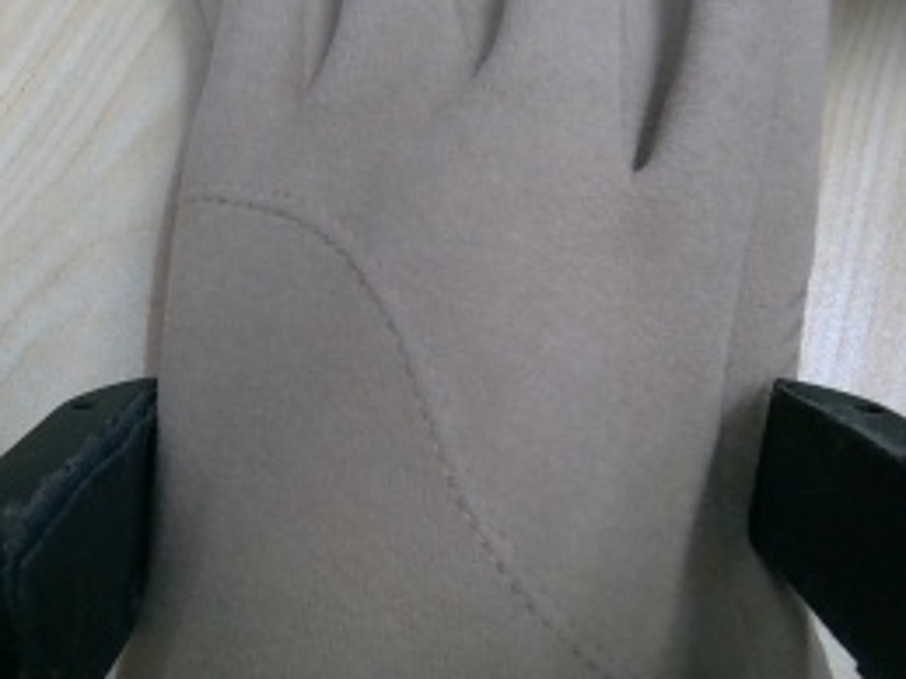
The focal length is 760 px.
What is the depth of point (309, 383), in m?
0.09
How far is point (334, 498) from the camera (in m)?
0.09
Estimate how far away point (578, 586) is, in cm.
8.6
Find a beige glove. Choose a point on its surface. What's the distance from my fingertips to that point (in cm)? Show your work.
Where the fingertips would meet: at (460, 425), depth ≈ 11.4 cm
Beige glove: at (470, 610), depth ≈ 8.4 cm
Forward = object depth - fingertip depth = 8.4 - 11.4 = -3.0 cm
Right of the fingertips ≈ -0.1 cm
Down from the fingertips ≈ 1.9 cm
Total distance = √(forward² + right² + down²) = √((-3.0)² + (-0.1)² + 1.9²) = 3.6 cm
